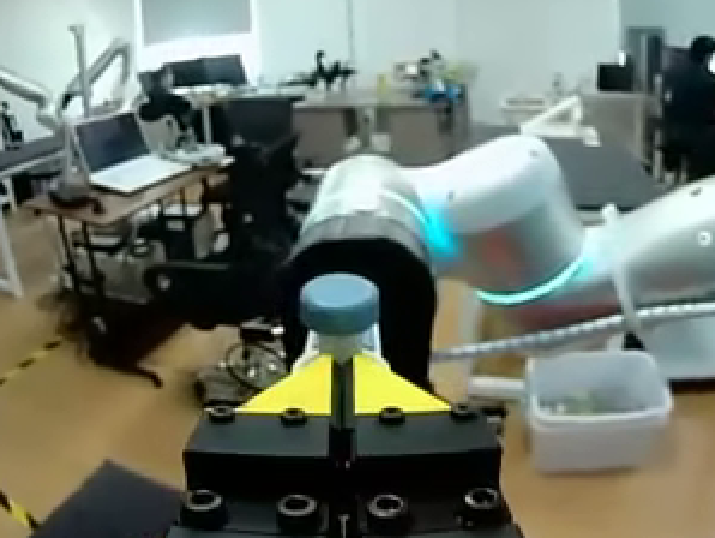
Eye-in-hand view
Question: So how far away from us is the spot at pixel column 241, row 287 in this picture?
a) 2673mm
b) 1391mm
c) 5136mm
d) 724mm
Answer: b)

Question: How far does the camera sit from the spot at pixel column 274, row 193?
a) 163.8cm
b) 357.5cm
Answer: a)

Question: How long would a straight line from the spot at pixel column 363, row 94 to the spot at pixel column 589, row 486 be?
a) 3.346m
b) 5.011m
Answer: a)

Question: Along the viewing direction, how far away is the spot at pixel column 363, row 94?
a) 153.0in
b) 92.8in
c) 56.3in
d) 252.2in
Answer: a)

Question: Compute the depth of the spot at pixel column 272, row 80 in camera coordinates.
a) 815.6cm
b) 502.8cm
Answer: b)

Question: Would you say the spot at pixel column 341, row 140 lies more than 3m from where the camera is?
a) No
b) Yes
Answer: b)

